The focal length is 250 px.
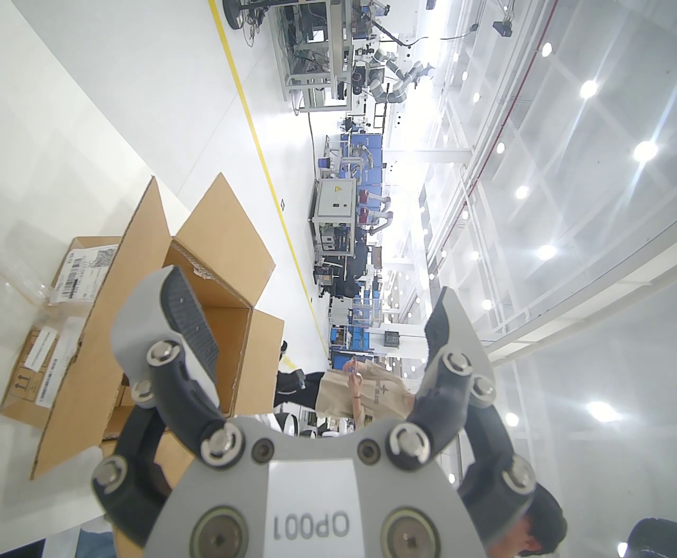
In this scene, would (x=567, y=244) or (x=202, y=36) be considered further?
(x=567, y=244)

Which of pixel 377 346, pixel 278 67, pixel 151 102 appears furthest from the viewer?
pixel 377 346

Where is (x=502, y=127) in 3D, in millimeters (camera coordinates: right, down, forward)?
(3595, -2930, 4797)

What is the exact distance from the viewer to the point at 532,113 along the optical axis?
13.190 ft

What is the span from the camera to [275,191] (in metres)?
2.940

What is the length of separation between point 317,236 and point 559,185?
13.407 ft

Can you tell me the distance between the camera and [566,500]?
3.169 metres

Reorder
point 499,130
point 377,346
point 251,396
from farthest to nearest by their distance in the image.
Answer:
1. point 377,346
2. point 499,130
3. point 251,396

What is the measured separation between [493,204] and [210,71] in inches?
217.10

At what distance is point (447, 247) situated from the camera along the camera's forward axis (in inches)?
262.79

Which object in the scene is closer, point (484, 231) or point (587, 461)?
point (587, 461)

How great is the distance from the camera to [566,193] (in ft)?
11.348

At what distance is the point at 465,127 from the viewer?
586.9cm

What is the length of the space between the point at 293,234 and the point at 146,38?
278.8 centimetres

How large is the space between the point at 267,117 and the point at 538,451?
245.95 inches

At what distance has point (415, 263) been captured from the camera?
687.7cm

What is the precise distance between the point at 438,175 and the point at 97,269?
7659 millimetres

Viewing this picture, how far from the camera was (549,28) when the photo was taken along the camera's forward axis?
3366 millimetres

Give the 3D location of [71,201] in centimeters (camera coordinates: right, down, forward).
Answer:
(-35.0, -10.3, 33.1)

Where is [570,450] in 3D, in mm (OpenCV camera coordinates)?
(3539, 2501, 3259)

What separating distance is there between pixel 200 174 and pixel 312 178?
11.679 ft

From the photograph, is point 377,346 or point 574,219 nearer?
point 574,219

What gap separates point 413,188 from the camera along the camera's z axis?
22.566 ft
